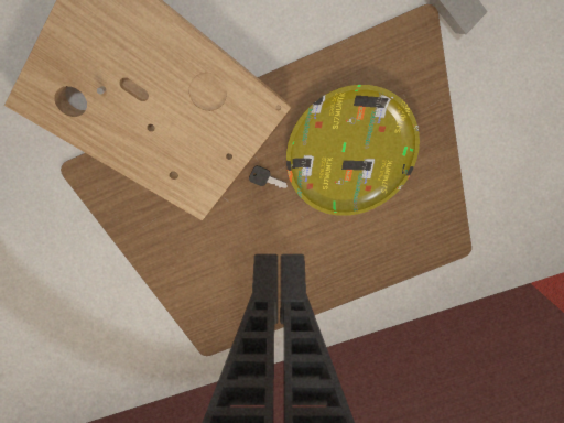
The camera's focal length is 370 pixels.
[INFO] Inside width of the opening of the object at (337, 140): 14.9 cm
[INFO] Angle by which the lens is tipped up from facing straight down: 29 degrees
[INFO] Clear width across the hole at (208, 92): 3.7 cm
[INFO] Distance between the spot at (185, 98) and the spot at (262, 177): 12.7 cm
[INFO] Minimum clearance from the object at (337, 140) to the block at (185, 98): 1.8 cm
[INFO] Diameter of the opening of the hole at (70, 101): 2.9 cm
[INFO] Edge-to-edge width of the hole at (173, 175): 1.0 cm
